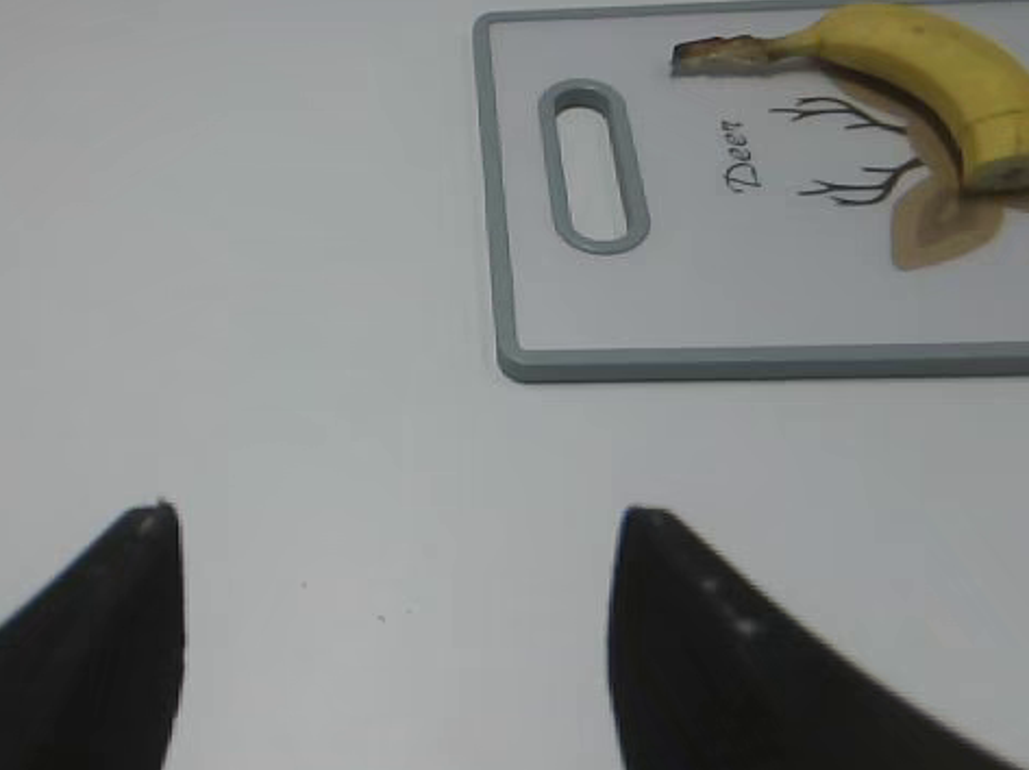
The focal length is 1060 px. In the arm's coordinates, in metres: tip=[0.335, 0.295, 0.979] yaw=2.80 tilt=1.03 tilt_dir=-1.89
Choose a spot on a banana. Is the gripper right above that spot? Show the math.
Banana: pixel (980, 90)
Going straight down, the gripper lands: below the image
Offset right in the image ≈ 0.242 m
Offset up in the image ≈ 0.299 m
Image right, in the arm's axes = (cos(yaw), sin(yaw)) = (cos(2.80), sin(2.80)) = (-0.942, 0.335)
Image up, in the arm's axes = (-sin(yaw), cos(yaw)) = (-0.335, -0.942)
Move = offset right × image right + offset up × image up = 0.242 × (-0.942, 0.335) + 0.299 × (-0.335, -0.942) = (-0.328, -0.201) m
New position = tip + move = (0.335, 0.295) + (-0.328, -0.201) = (0.007, 0.094) m
Length of the move = √((-0.328)² + (-0.201)²) = 0.385 m
Lined up (within 0.02 m)? 0.385 ≥ 0.02, so no
